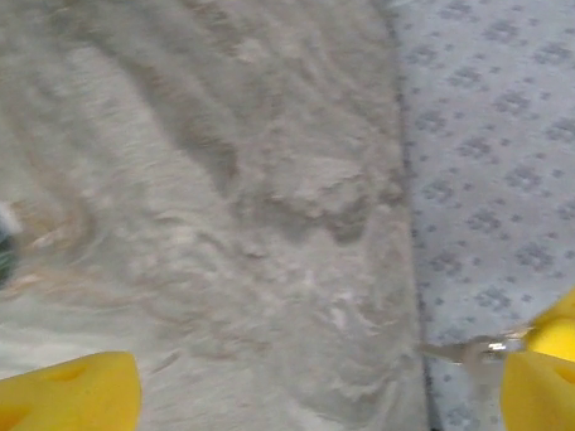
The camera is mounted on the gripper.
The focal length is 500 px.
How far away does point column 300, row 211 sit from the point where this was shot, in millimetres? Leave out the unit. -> 516
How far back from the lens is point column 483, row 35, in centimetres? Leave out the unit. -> 75.5
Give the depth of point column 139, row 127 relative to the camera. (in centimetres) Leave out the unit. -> 36.0
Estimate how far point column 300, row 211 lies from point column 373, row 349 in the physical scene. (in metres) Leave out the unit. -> 0.212
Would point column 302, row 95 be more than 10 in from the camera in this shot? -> Yes.
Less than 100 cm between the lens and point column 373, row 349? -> Yes.
